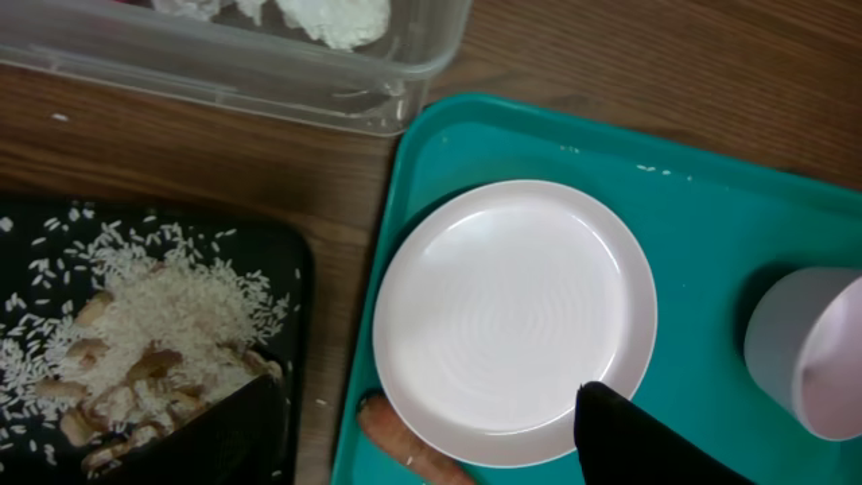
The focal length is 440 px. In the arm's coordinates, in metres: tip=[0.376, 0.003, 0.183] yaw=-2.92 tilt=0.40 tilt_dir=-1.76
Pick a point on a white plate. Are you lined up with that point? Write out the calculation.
White plate: at (516, 309)
Where the gripper would land: (383, 273)
Offset right in the image ≈ 0.088 m
Offset up in the image ≈ -0.027 m
Image right, in the arm's axes = (cos(yaw), sin(yaw)) = (cos(-2.92), sin(-2.92)) = (-0.976, -0.220)
Image up, in the arm's axes = (-sin(yaw), cos(yaw)) = (0.220, -0.976)
Move = offset right · image right + offset up · image up = 0.088 · (-0.976, -0.220) + (-0.027) · (0.220, -0.976) = (-0.092, 0.007) m
Goal = tip + move = (0.376, 0.003) + (-0.092, 0.007) = (0.284, 0.010) m
Distance to move = √((-0.092)² + 0.007²) = 0.092 m
Lined up (within 0.02 m)? 0.092 ≥ 0.02, so no
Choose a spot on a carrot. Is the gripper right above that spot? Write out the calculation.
Carrot: at (387, 431)
Where the gripper would land: (383, 273)
Offset right in the image ≈ 0.001 m
Offset up in the image ≈ -0.097 m
Image right, in the arm's axes = (cos(yaw), sin(yaw)) = (cos(-2.92), sin(-2.92)) = (-0.976, -0.220)
Image up, in the arm's axes = (-sin(yaw), cos(yaw)) = (0.220, -0.976)
Move = offset right · image right + offset up · image up = 0.001 · (-0.976, -0.220) + (-0.097) · (0.220, -0.976) = (-0.022, 0.094) m
Goal = tip + move = (0.376, 0.003) + (-0.022, 0.094) = (0.354, 0.097) m
Distance to move = √((-0.022)² + 0.094²) = 0.097 m
Lined up (within 0.02 m)? 0.097 ≥ 0.02, so no
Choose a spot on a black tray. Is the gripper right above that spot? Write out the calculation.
Black tray: at (267, 248)
Where the gripper would land: (383, 273)
Offset right in the image ≈ -0.069 m
Offset up in the image ≈ 0.015 m
Image right, in the arm's axes = (cos(yaw), sin(yaw)) = (cos(-2.92), sin(-2.92)) = (-0.976, -0.220)
Image up, in the arm's axes = (-sin(yaw), cos(yaw)) = (0.220, -0.976)
Move = offset right · image right + offset up · image up = -0.069 · (-0.976, -0.220) + 0.015 · (0.220, -0.976) = (0.071, 0.001) m
Goal = tip + move = (0.376, 0.003) + (0.071, 0.001) = (0.447, 0.004) m
Distance to move = √(0.071² + 0.001²) = 0.071 m
Lined up (within 0.02 m)? 0.071 ≥ 0.02, so no
